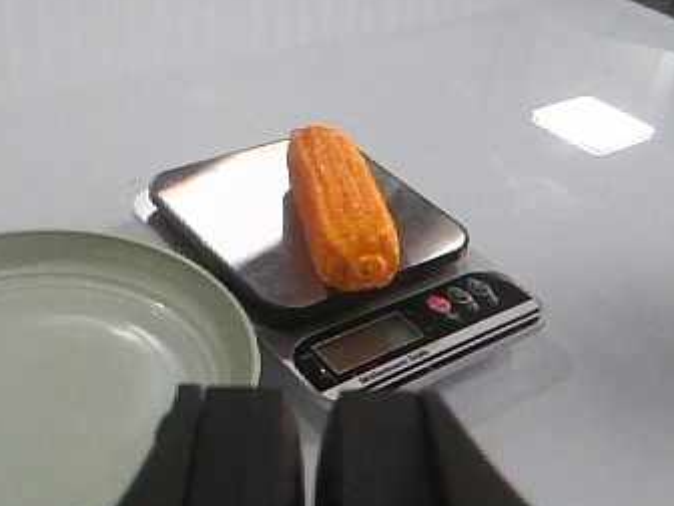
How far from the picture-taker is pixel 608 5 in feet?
3.21

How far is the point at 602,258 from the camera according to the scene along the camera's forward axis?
1.992 feet

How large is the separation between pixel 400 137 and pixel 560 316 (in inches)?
8.21

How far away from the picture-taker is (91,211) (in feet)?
1.92

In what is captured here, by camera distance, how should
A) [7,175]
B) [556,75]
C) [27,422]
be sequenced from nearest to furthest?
[27,422] → [7,175] → [556,75]

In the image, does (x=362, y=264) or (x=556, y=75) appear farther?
(x=556, y=75)

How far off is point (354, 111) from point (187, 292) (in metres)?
0.28

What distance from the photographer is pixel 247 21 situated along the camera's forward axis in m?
0.86

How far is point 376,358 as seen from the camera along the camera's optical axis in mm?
467

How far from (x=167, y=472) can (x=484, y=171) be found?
0.60m

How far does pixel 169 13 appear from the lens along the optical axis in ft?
2.80

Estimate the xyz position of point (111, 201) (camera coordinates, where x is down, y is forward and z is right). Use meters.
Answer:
(-0.031, 0.597, -0.138)

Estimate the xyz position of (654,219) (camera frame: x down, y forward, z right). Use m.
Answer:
(-0.022, 0.649, 0.207)

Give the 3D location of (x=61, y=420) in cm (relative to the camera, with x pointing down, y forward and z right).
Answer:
(7.4, 43.4, -12.2)

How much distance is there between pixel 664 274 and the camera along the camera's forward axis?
60.0 centimetres

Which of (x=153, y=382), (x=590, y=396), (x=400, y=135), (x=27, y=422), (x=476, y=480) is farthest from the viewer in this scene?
(x=400, y=135)

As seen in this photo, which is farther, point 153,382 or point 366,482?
point 153,382

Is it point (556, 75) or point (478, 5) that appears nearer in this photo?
point (556, 75)

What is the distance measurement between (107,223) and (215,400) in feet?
1.60

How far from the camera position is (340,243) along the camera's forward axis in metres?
0.46

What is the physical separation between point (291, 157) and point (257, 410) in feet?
1.43

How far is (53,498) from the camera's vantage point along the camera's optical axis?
1.304 ft

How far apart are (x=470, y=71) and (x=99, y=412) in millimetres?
484
